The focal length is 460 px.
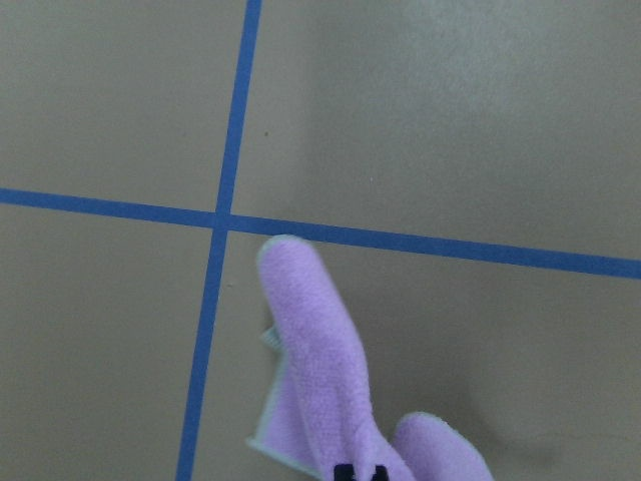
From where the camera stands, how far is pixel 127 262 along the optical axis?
0.980 ft

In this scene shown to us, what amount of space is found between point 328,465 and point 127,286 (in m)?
0.179

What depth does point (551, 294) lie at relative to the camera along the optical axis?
25.7 centimetres

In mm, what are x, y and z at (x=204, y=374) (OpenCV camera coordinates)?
(-71, 83, 283)

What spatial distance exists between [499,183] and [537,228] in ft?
0.108

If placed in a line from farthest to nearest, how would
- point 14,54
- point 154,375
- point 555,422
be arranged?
point 14,54
point 154,375
point 555,422

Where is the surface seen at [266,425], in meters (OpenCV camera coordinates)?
(-0.032, 0.110, 0.272)

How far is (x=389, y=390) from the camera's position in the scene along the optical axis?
0.873ft

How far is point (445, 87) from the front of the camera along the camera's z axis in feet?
0.902

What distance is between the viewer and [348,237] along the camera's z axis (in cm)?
27.7

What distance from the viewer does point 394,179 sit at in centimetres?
27.6

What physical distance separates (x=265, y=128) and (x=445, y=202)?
119mm

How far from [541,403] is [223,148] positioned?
9.37 inches

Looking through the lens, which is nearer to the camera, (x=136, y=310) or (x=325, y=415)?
(x=325, y=415)

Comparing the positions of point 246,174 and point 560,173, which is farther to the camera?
point 246,174

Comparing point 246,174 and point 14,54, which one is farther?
point 14,54

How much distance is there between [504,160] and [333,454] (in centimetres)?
18.4

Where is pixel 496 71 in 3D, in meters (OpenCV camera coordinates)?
(0.102, -0.098, 0.271)

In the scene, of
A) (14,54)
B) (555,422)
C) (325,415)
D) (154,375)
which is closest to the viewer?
(325,415)

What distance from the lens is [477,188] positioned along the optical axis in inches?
10.54

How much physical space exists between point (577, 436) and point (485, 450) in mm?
49

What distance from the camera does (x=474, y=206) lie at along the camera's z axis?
10.52 inches

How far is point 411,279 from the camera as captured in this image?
0.270 m
